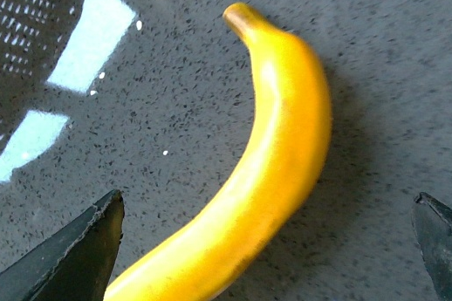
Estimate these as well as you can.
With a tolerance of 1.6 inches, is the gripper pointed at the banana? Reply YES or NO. NO
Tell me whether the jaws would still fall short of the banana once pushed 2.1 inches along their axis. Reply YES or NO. NO
